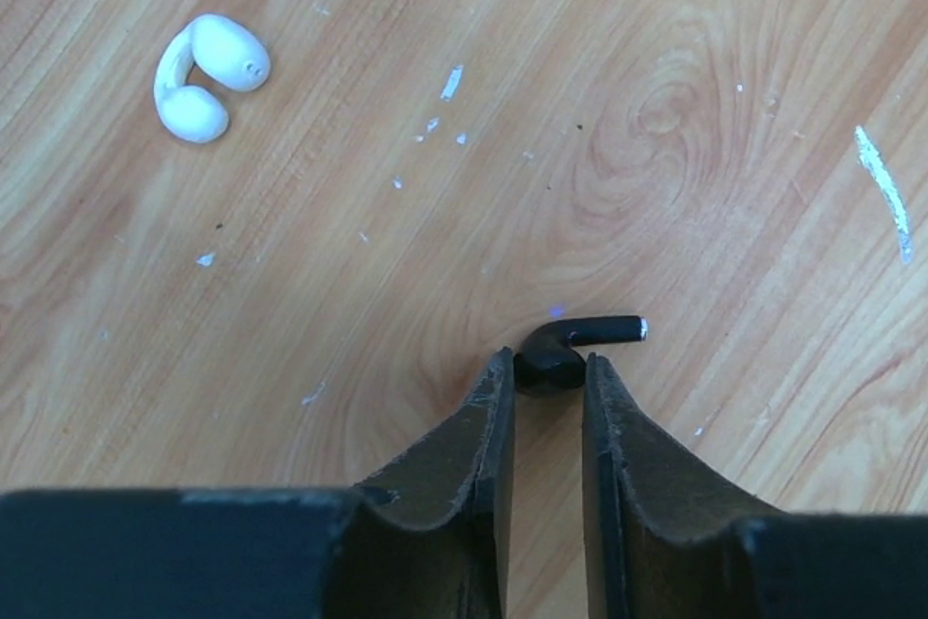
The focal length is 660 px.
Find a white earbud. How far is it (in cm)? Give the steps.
Location: (217, 43)
Opposite edges: (166, 125), (244, 28)
Size in the image = √((244 - 166)² + (125 - 28)²) = 124 px
Actual size ≈ 2.7 cm
Distance = focal length × actual size / size in the image = 660 × 2.7 / 124 = 14.4 cm
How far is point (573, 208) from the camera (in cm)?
15.5
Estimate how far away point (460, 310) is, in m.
0.153
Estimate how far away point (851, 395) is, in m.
0.156
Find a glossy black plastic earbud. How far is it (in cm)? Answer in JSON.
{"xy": [549, 363], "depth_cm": 14.6}
